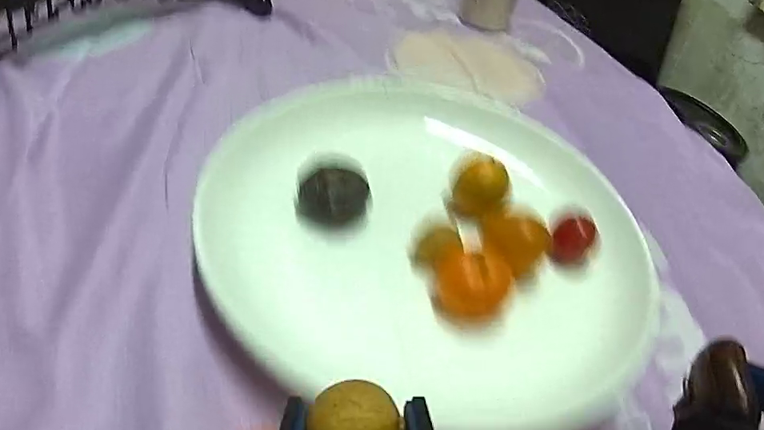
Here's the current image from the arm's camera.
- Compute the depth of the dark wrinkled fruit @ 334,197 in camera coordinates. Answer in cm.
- I'd estimate 26 centimetres.
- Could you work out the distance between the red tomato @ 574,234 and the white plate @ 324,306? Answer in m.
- 0.15 metres
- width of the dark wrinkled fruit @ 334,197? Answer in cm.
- The dark wrinkled fruit @ 334,197: about 4 centimetres.
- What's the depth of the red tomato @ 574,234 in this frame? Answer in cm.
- 26 centimetres or so.
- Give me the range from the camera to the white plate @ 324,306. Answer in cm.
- 24 centimetres, roughly.
